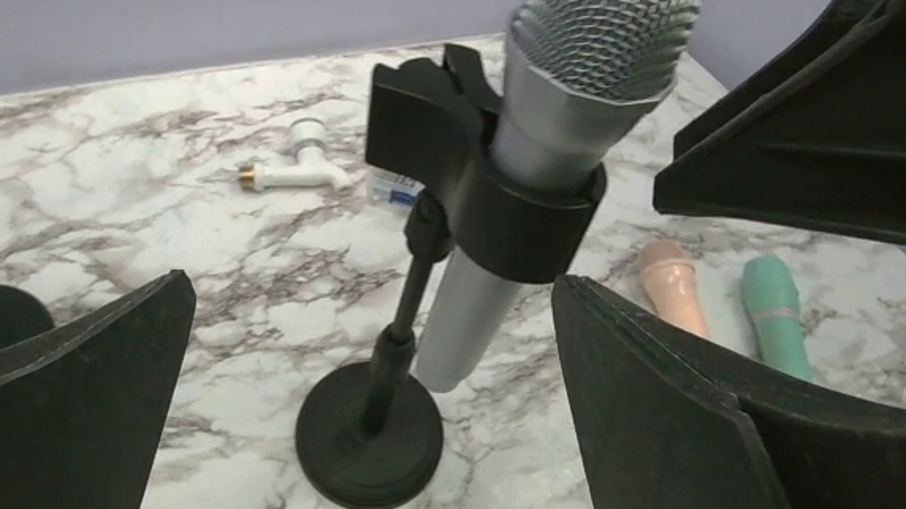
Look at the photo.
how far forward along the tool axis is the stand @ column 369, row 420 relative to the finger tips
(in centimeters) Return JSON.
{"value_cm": 8.6}
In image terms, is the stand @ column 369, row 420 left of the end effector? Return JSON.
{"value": true}
